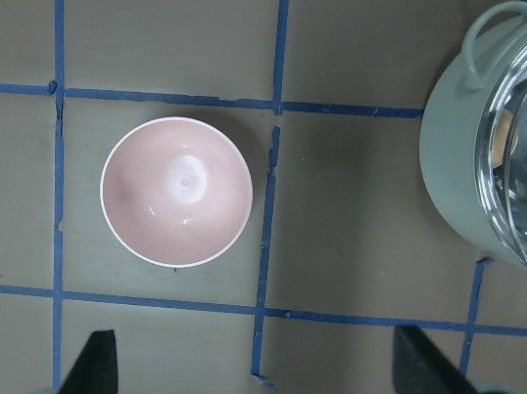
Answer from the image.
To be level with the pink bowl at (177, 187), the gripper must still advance 13.7 inches.
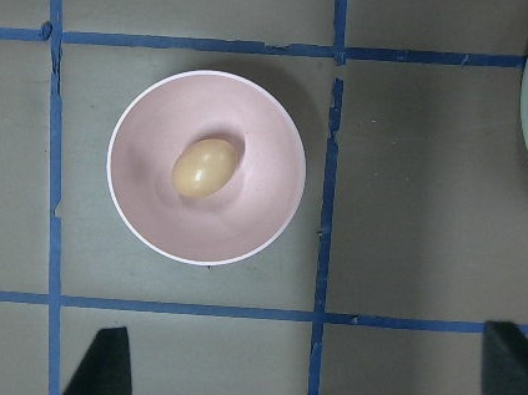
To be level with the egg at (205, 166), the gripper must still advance 12.1 inches.
